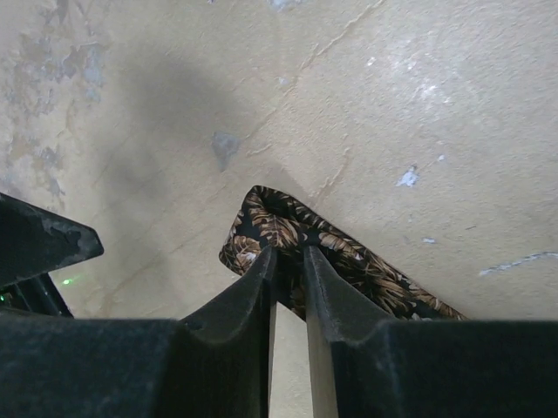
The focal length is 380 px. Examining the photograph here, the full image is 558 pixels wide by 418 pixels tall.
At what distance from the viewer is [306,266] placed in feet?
0.410

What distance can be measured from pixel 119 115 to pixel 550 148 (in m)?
0.203

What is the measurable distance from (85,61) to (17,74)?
3.29 inches

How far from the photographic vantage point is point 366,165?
138 millimetres

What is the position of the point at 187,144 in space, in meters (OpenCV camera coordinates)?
(-0.044, -0.031, 0.187)

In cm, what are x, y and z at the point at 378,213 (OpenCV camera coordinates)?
(3.7, 0.2, 13.7)

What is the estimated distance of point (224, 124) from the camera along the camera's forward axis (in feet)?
0.567

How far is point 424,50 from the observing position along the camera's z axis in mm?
123

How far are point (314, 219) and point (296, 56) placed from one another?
0.065 metres

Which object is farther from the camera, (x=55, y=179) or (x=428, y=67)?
(x=55, y=179)

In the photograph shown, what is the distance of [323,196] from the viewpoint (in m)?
0.149

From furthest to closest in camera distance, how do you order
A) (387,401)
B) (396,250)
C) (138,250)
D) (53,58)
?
(53,58), (138,250), (396,250), (387,401)

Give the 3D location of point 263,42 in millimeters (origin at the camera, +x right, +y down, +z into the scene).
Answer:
(-6, -69, 157)

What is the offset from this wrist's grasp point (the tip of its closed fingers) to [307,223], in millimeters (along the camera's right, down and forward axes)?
(7, -12, 1)

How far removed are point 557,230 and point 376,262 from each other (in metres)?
0.057

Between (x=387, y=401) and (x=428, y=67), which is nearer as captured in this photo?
(x=387, y=401)

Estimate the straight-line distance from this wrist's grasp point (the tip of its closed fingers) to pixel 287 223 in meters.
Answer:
0.012

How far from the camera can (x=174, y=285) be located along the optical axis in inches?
8.03

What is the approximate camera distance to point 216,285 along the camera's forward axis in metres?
0.187

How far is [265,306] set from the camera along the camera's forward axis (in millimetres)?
87

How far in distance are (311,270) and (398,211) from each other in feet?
0.136

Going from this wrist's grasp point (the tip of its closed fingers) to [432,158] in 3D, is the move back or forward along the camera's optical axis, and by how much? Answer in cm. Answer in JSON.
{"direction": "back", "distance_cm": 2.4}

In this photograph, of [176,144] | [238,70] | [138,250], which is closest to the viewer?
[238,70]

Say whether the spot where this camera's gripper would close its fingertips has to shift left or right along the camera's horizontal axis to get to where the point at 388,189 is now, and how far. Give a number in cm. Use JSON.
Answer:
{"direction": "right", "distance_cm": 3.5}

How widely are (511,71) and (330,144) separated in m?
0.063

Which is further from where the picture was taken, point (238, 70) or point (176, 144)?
point (176, 144)

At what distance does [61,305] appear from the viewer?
0.274 meters
